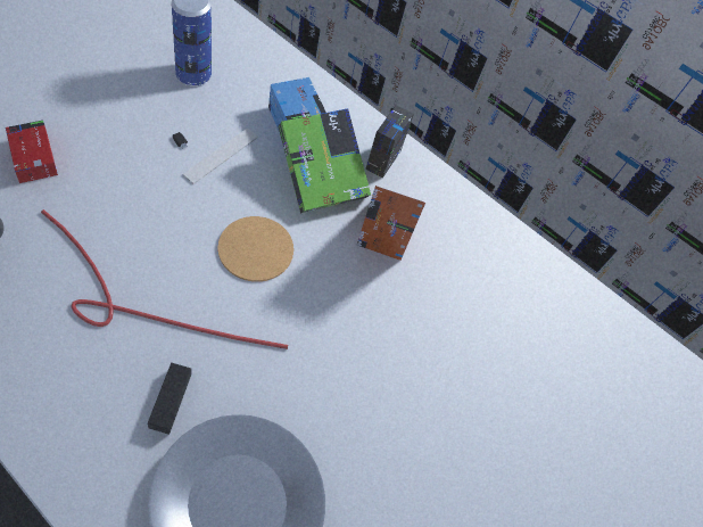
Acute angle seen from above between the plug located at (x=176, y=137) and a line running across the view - 55 deg
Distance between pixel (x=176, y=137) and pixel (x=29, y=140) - 7.6 inches
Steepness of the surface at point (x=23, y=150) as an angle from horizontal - 0 deg
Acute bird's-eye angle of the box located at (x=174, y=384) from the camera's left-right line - 78 deg
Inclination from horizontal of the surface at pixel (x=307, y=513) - 24 deg
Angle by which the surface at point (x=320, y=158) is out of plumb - 63 deg
